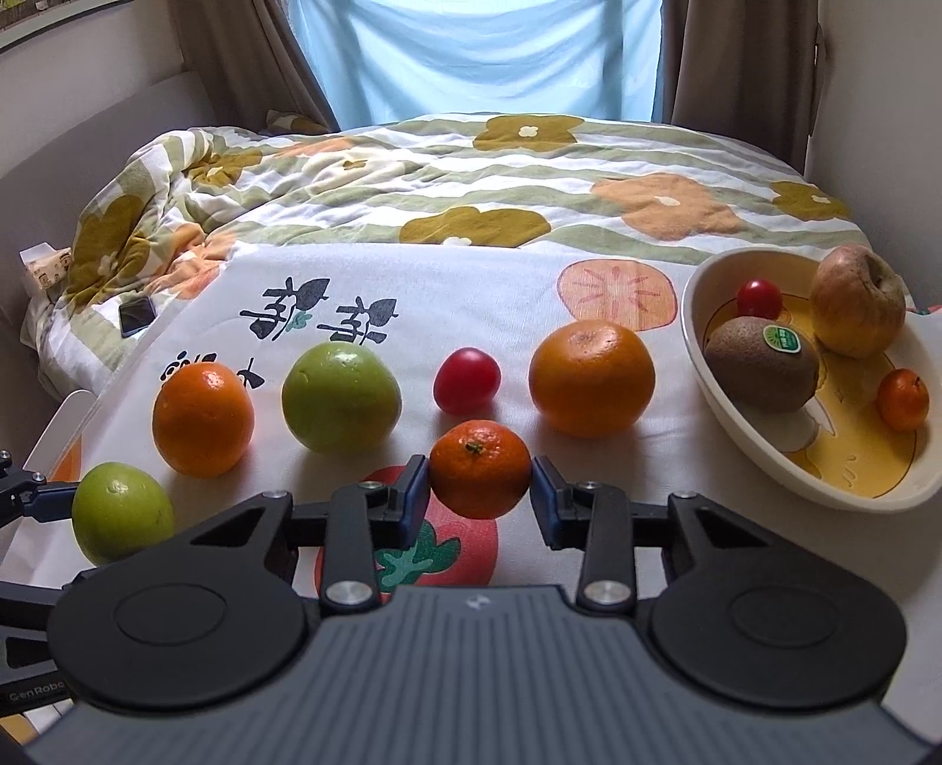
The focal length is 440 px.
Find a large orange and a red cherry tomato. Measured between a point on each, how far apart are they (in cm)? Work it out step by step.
Large orange: pixel (592, 380), depth ≈ 18.2 cm
Red cherry tomato: pixel (467, 380), depth ≈ 21.1 cm
Difference across the image ≈ 5.4 cm
Depth difference = 21.1 − 18.2 = 2.9 cm
Total distance = √(difference across the image² + depth difference²) = √(5.4² + 2.9²) = 6.1 cm
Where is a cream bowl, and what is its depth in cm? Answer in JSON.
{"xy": [695, 348], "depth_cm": 19.0}
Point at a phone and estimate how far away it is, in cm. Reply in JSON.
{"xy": [137, 316], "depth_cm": 65.9}
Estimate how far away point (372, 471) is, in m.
0.202
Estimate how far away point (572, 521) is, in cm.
9.5
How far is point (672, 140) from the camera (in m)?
0.934
